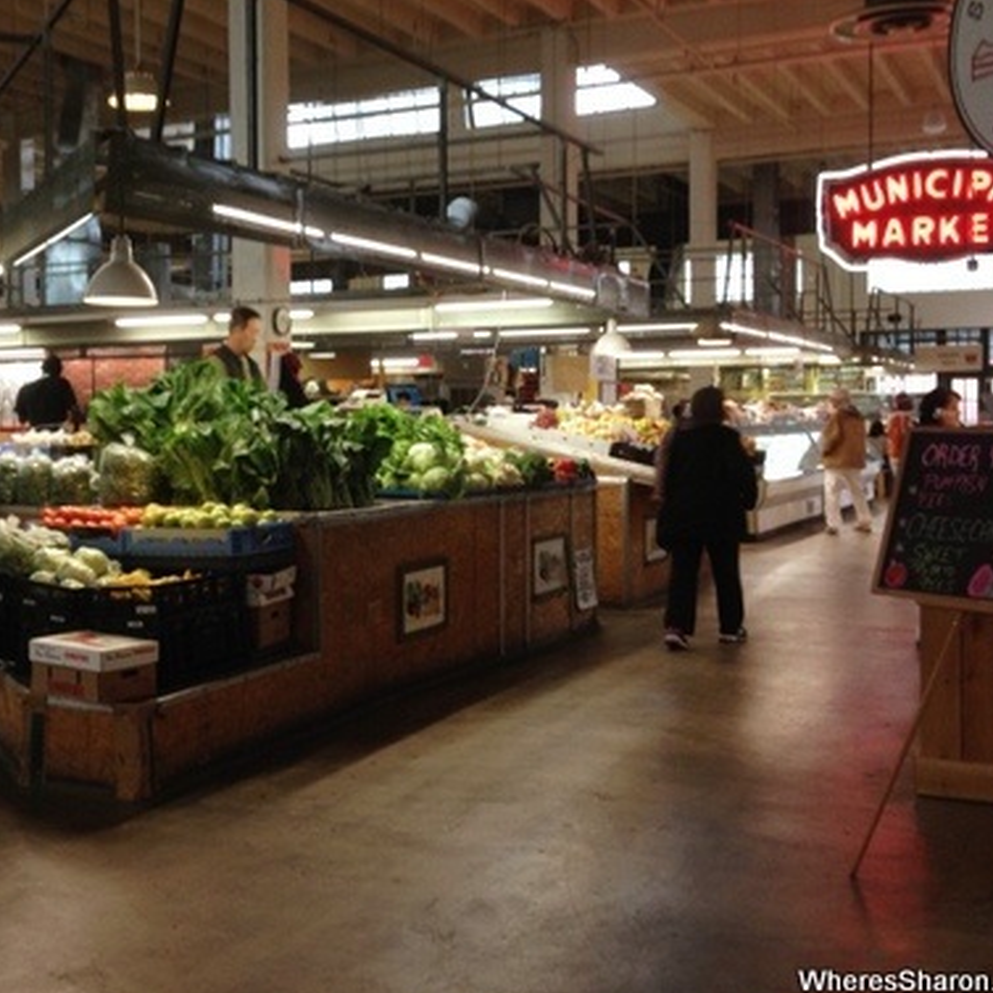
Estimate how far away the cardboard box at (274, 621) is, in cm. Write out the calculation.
Endpoints: (272, 598), (271, 652)
Real size ≈ 24.7 cm
Size in pixels = √((272 − 271)² + (652 − 598)²) = 54 px
Focal length ≈ 1360 px
Depth = focal length × real size ÷ size in pixels = 1360 × 24.7 ÷ 54 = 622.1 cm
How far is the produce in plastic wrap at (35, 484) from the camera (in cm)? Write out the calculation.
Endpoints: (35, 454), (31, 507)
Real size ≈ 30.1 cm
Size in pixels = √((35 − 31)² + (507 − 454)²) = 53 px
Depth = focal length × real size ÷ size in pixels = 1360 × 30.1 ÷ 53 = 772.4 cm
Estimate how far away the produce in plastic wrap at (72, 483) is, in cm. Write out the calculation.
Endpoints: (71, 455), (71, 504)
Real size ≈ 27.8 cm
Size in pixels = 504 − 455 = 49 px
Depth = focal length × real size ÷ size in pixels = 1360 × 27.8 ÷ 49 = 771.6 cm
